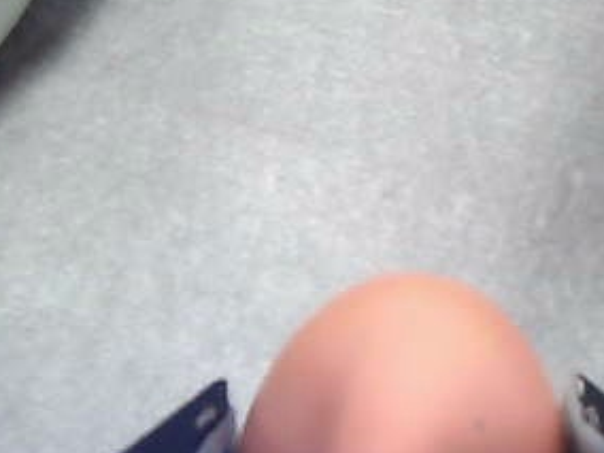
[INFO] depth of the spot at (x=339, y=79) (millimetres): 285
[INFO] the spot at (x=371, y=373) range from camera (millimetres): 119
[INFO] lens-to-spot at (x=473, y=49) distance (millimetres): 280
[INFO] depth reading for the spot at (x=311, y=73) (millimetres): 286
